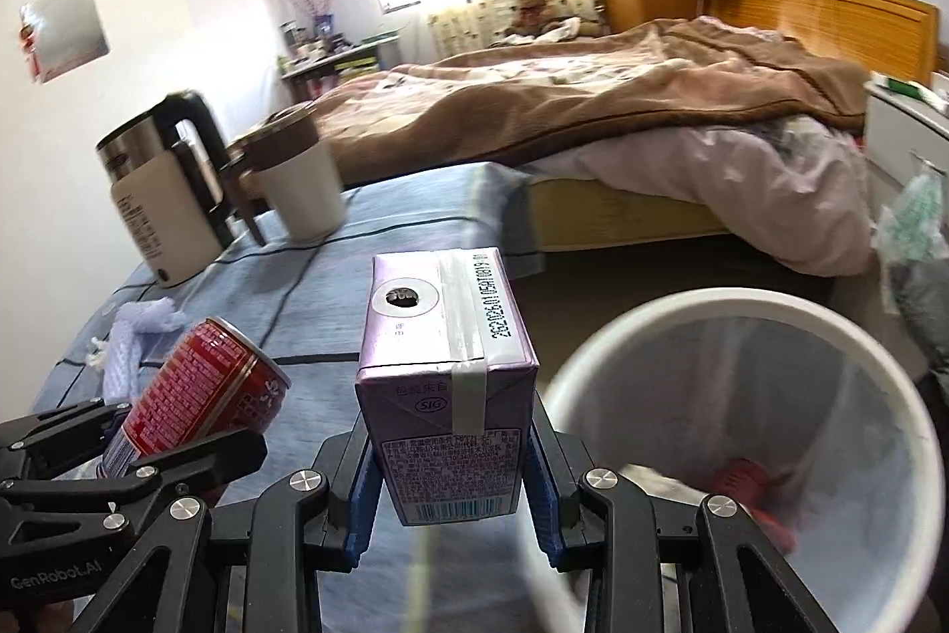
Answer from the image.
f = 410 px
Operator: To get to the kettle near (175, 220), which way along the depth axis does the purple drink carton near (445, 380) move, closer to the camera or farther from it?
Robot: farther
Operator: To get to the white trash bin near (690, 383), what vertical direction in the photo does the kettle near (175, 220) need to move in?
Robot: down
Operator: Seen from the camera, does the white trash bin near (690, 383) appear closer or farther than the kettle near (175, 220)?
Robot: closer
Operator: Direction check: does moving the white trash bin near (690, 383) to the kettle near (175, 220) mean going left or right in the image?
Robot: left
